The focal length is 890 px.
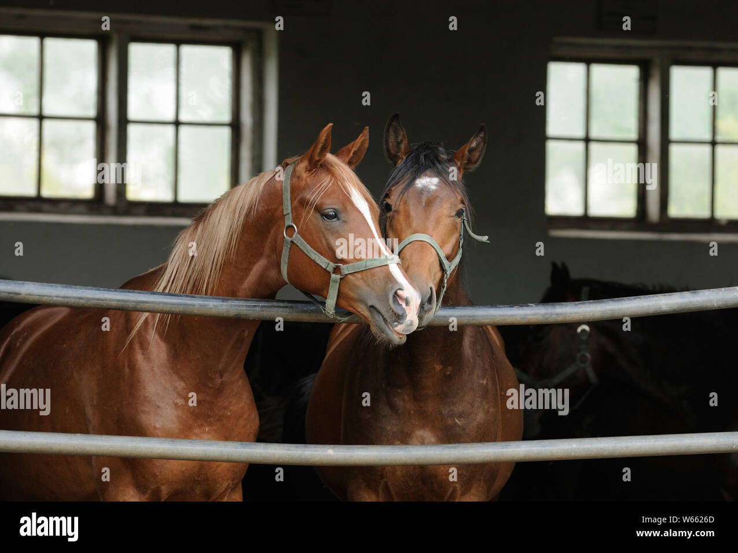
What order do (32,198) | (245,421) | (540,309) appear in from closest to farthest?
1. (540,309)
2. (245,421)
3. (32,198)

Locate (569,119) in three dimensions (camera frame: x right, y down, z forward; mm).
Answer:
(1319, -1032, 5862)

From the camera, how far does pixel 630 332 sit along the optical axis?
4937 millimetres

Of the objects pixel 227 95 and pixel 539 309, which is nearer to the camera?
pixel 539 309

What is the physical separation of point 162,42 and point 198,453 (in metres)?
3.84

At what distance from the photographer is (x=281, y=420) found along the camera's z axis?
16.4ft

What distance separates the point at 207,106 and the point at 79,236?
110 centimetres

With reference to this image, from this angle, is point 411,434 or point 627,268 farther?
point 627,268

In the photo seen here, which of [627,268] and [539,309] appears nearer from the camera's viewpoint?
[539,309]

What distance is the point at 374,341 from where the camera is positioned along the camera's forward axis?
10.2ft

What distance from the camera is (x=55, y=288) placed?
2129mm

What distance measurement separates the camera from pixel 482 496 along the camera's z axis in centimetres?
300

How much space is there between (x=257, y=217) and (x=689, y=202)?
4107mm

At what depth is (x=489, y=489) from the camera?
3058mm

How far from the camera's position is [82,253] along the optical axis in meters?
5.22

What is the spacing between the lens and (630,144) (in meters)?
5.89

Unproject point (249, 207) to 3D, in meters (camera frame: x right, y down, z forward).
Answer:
(-0.36, -0.21, 2.66)

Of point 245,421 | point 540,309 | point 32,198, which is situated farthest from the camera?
point 32,198

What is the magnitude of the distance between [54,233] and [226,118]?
1.23m

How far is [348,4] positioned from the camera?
534 cm

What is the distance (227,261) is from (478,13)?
3.41 m

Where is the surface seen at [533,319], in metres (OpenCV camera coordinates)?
(0.42, 0.11, 2.30)

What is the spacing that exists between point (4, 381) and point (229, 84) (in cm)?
264
